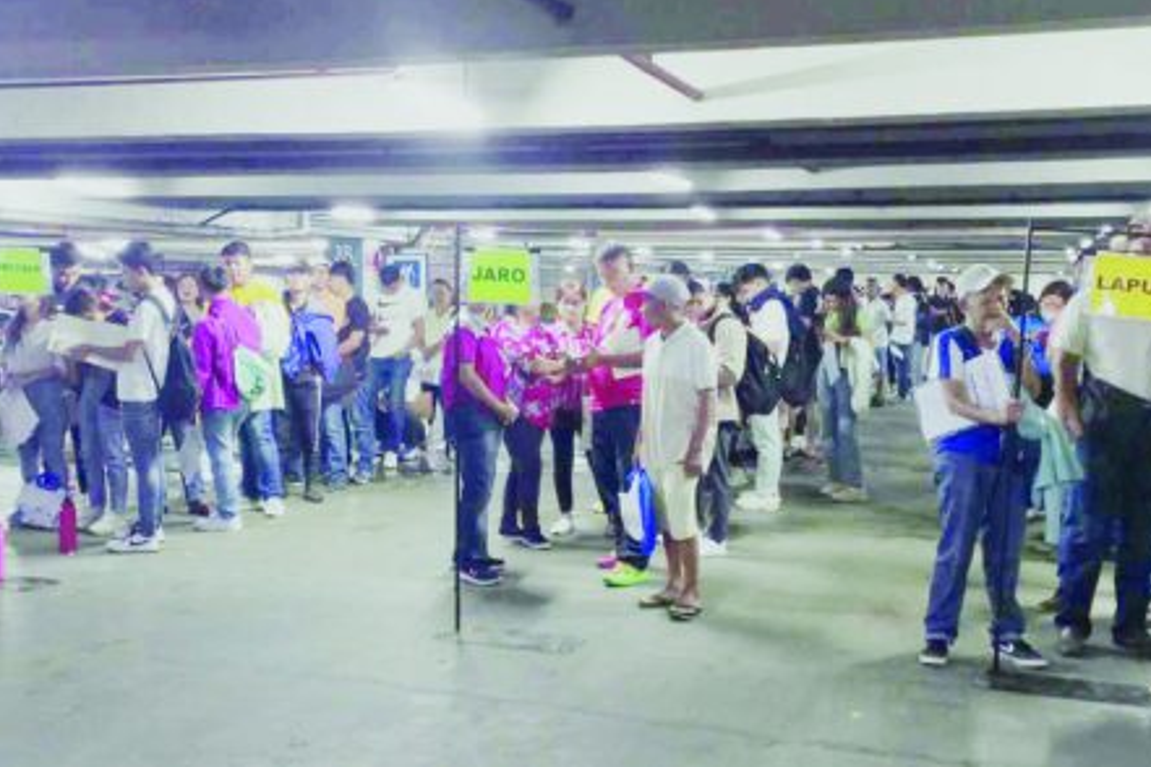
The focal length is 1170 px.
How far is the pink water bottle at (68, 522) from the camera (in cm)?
731.6
